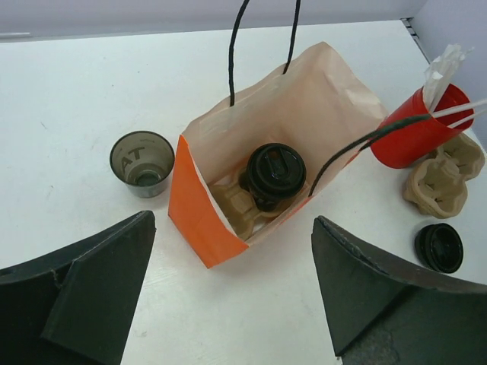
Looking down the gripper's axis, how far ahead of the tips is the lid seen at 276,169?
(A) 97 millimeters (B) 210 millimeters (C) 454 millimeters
(B)
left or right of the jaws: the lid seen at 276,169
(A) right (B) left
(A)
